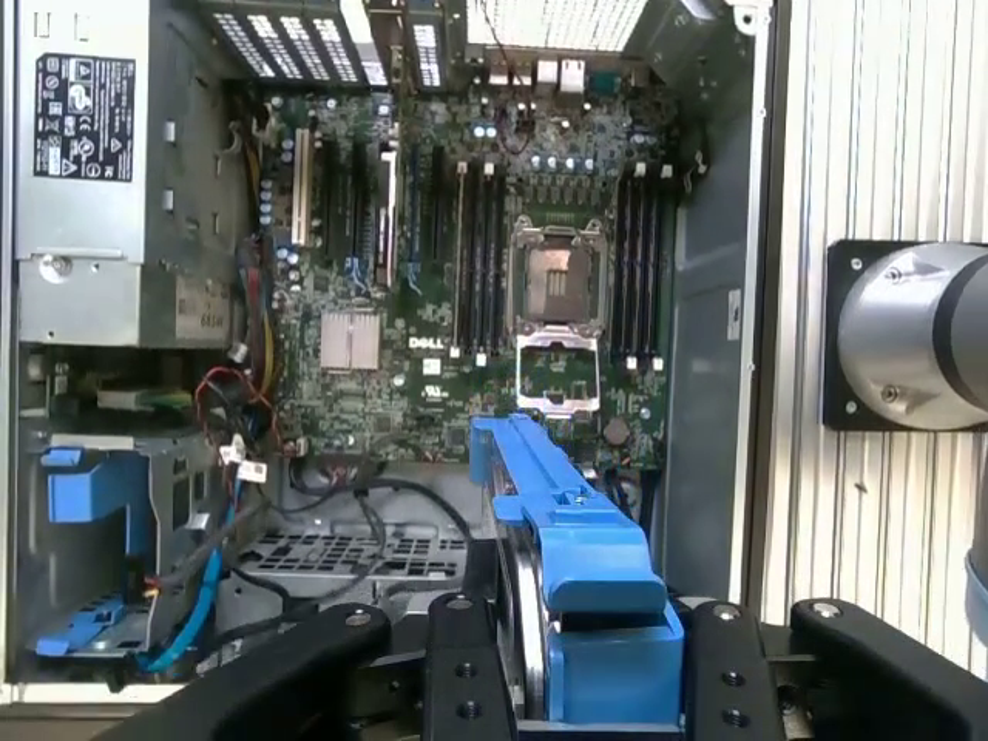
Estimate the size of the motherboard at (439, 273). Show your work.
Physical size ≈ 30.7 cm
Opposite edges: (274, 269), (671, 280)
Size in pixels = sqrt((671 - 274)^2 + (280 - 269)^2) = 397 px
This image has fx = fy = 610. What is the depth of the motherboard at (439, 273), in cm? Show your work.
Depth = focal length * physical size / size in pixels = 610 * 30.7 / 397 = 47.2 cm
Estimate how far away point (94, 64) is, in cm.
31.2
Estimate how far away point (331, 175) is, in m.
0.459
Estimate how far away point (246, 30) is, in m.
0.380
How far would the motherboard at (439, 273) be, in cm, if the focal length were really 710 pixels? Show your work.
Depth = focal length * physical size / size in pixels = 710 * 30.7 / 397 = 54.9 cm
